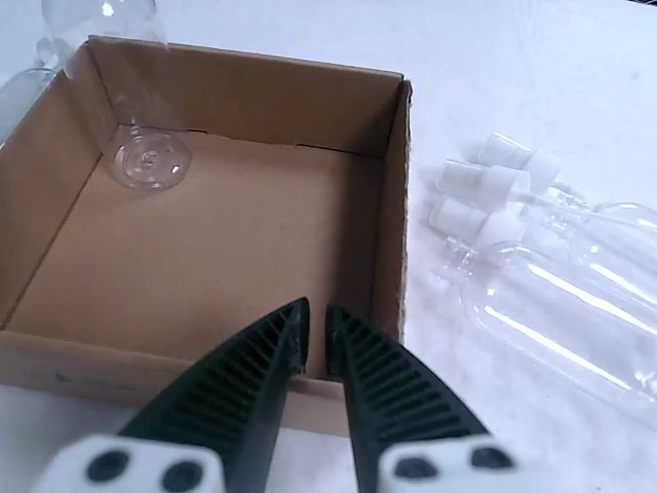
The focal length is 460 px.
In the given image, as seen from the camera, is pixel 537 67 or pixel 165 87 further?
pixel 537 67

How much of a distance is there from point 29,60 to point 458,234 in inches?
10.87

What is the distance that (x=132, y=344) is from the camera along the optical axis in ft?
0.62

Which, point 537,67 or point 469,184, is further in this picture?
point 537,67

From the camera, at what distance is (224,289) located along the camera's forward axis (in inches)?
8.15

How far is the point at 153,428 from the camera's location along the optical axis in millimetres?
84

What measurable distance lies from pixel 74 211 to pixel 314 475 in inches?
6.47

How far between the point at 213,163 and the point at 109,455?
19.1cm

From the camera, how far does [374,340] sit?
118 millimetres

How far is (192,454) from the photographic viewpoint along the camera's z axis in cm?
7.2

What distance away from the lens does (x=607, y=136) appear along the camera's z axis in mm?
283

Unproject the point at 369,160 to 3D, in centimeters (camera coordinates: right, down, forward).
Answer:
(1.7, -4.8, 25.5)

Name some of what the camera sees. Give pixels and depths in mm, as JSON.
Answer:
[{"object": "single bottle", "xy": [145, 154], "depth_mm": 234}]

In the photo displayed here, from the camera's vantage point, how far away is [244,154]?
251 mm

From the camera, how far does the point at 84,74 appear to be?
19.6 cm

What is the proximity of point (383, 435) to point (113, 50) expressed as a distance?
0.600ft

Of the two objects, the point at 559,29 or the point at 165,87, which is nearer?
the point at 165,87

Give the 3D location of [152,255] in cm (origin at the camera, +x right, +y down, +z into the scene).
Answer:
(-8.5, 0.4, 21.4)
